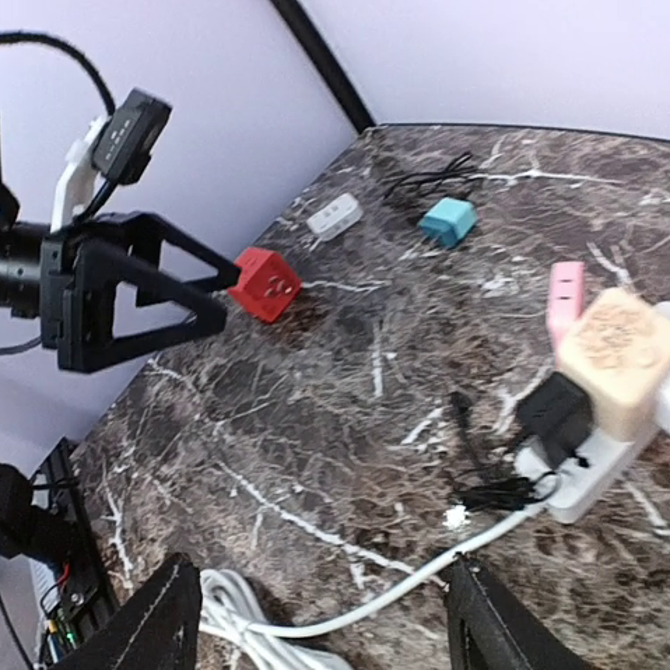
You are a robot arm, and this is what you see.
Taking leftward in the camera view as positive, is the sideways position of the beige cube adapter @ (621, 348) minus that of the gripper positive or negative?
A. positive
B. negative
B
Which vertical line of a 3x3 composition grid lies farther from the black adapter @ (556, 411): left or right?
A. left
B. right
A
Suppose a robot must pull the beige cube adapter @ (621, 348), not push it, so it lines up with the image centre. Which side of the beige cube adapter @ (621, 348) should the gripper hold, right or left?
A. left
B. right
A
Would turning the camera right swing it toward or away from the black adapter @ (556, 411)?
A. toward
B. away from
A
